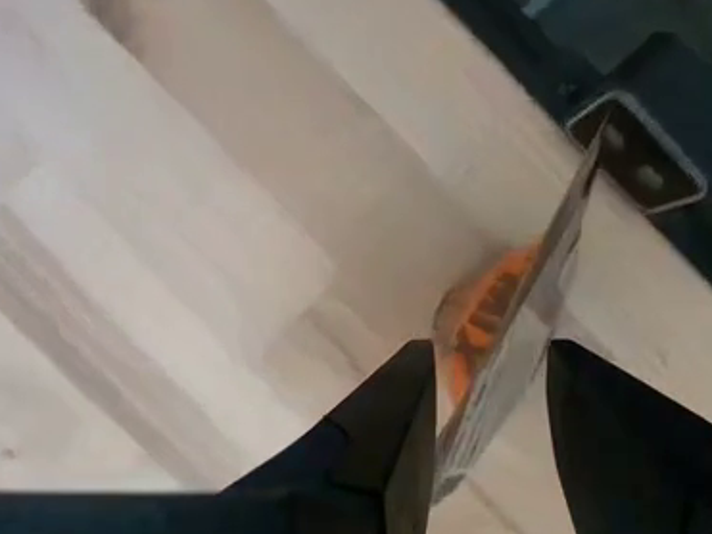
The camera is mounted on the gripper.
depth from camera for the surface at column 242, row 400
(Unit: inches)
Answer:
Roughly 8.8 inches
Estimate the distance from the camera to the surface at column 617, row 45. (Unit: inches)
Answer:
Roughly 8.7 inches
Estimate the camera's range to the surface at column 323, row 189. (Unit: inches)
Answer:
Roughly 8.8 inches
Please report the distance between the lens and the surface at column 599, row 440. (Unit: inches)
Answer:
Roughly 3.0 inches
